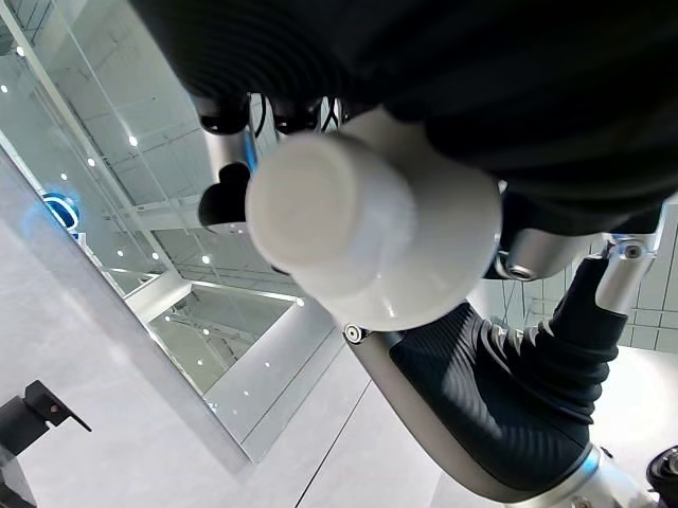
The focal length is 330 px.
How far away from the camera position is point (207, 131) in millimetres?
100

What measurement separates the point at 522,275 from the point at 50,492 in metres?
0.57

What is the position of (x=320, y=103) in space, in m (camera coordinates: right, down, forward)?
(-0.007, -0.048, 0.089)

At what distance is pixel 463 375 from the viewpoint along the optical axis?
14.2 cm

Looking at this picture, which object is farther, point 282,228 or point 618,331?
point 618,331

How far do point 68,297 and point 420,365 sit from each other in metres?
0.45

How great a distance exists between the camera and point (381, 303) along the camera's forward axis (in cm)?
7.9

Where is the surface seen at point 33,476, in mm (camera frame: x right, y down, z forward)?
(-366, 235, 371)

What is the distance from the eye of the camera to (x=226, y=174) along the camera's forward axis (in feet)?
0.35

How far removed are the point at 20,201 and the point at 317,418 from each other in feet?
2.24

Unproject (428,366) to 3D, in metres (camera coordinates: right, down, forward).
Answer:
(0.035, 0.039, 0.140)

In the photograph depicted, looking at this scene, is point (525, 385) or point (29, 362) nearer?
point (525, 385)

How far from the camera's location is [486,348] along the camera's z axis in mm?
149

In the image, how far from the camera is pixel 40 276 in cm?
37.4

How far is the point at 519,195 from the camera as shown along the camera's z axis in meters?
0.07

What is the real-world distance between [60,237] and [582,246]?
19.96 inches

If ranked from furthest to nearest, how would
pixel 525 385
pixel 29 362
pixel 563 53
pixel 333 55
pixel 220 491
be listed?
pixel 220 491
pixel 29 362
pixel 525 385
pixel 333 55
pixel 563 53

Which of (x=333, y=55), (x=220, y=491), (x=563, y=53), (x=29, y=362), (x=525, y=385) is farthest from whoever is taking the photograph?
(x=220, y=491)

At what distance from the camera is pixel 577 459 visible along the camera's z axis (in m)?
0.12

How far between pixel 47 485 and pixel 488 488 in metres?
0.52

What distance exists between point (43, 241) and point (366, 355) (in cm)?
43.5

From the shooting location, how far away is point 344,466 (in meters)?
0.89

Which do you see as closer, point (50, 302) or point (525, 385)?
point (525, 385)
